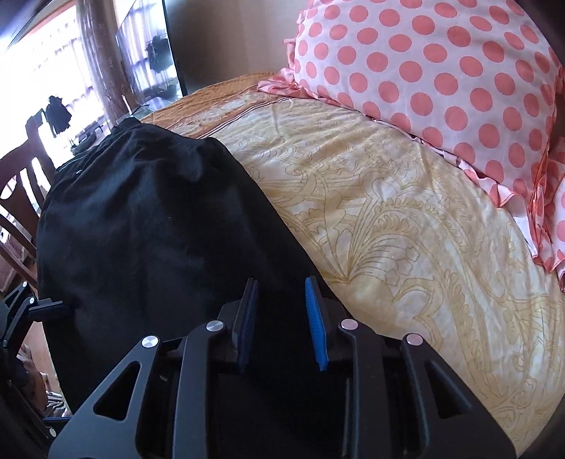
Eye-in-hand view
Operator: If I'm looking through this camera, how far away is the spot at pixel x=279, y=408 (m)?
Robot: 0.080
Operator: If I'm looking through this camera, how far away is the spot at pixel x=366, y=314 (m)?
Robot: 0.111
Operator: If I'm looking through this camera, how far away is the spot at pixel x=383, y=325 (m)?
Robot: 0.105
